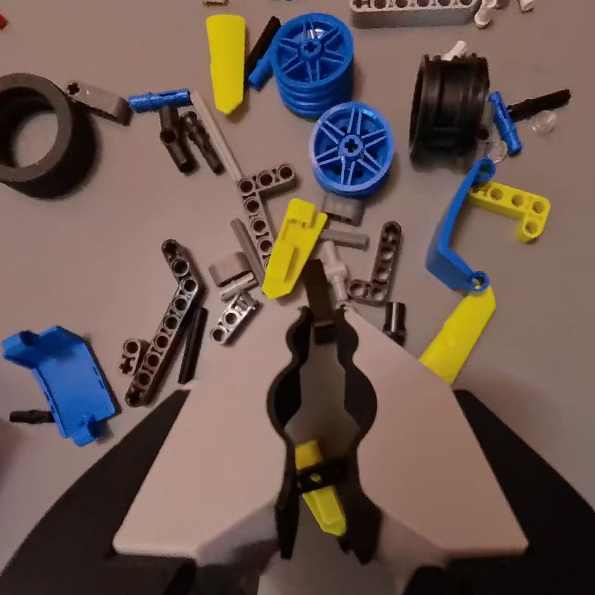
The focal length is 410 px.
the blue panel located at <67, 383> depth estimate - 16.8cm
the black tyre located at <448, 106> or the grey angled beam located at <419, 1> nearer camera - the black tyre
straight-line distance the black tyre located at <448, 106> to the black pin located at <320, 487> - 13.8cm
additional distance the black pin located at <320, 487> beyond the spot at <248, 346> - 2.9cm
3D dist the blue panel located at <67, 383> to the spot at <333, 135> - 14.0cm
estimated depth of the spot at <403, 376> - 9.8cm
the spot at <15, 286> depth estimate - 18.1cm
